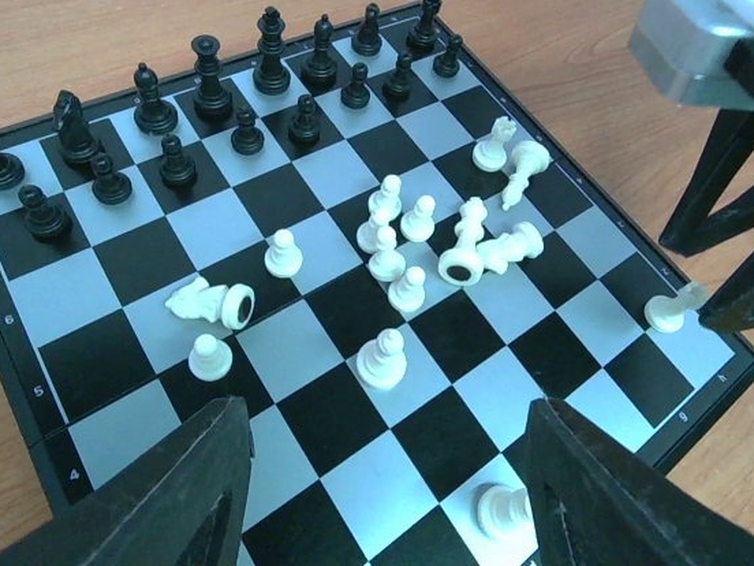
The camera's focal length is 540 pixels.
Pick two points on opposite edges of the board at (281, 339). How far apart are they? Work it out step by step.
Physical span ≈ 28.4 cm
Endpoints: (19, 423), (636, 228)
Span in pixels = √((636 - 19)² + (423 - 228)²) = 647 px
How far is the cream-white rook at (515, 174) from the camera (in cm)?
27.0
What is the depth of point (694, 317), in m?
0.256
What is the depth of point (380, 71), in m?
0.301
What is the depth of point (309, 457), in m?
0.194
